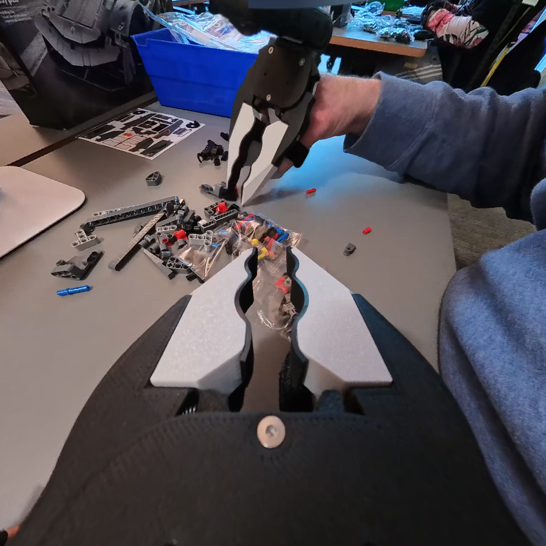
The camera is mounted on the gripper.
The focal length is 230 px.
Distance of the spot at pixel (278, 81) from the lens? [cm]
Approximately 23.1 cm.
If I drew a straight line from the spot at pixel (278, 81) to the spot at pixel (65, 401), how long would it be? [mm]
About 328 mm, straight-line.
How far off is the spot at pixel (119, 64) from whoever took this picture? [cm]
Roughly 44.4 cm.
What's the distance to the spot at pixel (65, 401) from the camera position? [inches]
6.3 in or so.
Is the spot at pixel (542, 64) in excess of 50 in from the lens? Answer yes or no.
yes
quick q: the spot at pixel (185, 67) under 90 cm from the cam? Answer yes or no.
yes
